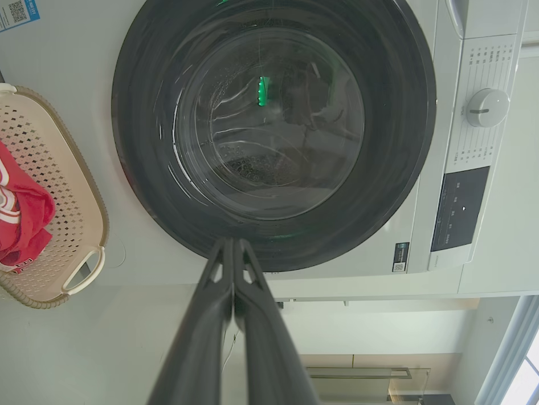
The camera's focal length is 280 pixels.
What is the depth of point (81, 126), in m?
0.467
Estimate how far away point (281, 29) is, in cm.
38.3
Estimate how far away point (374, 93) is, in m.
0.395
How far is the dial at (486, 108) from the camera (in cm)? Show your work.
Actual span ≈ 5.7 cm
Edges: (484, 127), (490, 88)
Span in pixels = √((490 − 484)² + (127 − 88)²) = 39 px
Depth = focal length × actual span ÷ span in pixels = 280 × 5.7 ÷ 39 = 40.9 cm
